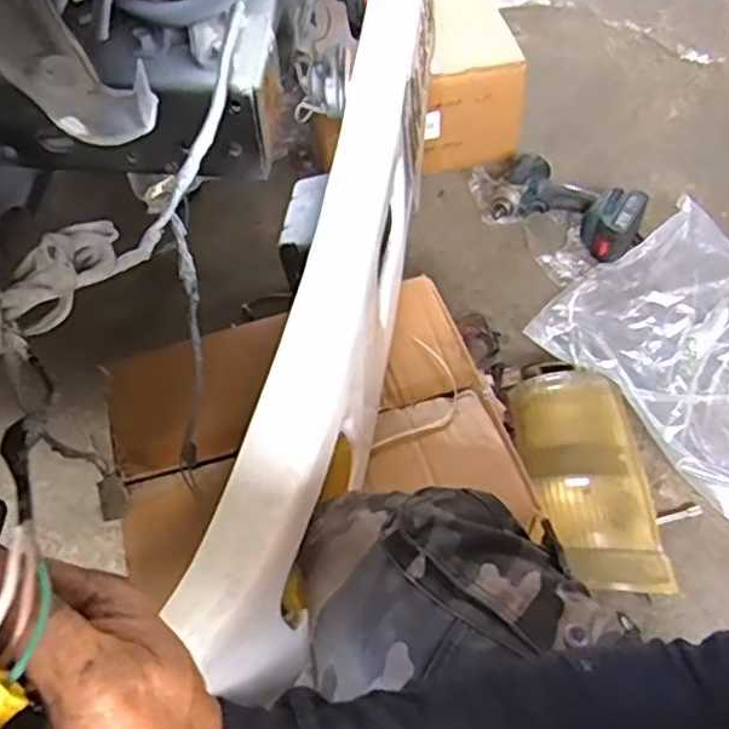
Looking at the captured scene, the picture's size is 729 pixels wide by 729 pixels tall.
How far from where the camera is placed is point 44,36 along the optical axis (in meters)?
0.425

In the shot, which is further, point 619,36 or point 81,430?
point 619,36

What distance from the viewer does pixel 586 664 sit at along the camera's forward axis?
0.325 m

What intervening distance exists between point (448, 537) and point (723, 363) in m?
0.725

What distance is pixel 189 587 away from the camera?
48.0 centimetres

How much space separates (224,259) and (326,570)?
2.752 ft

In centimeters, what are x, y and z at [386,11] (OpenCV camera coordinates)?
(2.7, -42.8, 88.2)

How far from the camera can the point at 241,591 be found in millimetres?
483

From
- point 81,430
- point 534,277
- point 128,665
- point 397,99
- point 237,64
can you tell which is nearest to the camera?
point 128,665

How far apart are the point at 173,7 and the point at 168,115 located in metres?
0.098

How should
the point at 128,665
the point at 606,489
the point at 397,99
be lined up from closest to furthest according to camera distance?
1. the point at 128,665
2. the point at 397,99
3. the point at 606,489

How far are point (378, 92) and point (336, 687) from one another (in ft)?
1.955

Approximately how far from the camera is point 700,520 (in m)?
0.918

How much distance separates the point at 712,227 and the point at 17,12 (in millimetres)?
1028

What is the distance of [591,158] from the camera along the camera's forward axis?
138.9 centimetres

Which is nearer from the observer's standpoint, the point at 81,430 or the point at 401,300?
the point at 401,300

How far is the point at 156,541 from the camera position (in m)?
0.727

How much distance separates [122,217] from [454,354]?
707 millimetres

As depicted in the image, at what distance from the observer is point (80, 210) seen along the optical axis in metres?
1.263

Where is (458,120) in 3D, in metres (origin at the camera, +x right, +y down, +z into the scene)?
(0.157, -0.407, 1.210)

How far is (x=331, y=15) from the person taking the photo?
0.978m

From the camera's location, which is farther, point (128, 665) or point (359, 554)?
point (359, 554)

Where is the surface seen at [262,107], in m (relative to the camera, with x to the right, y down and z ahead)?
(-0.095, -0.238, 0.673)
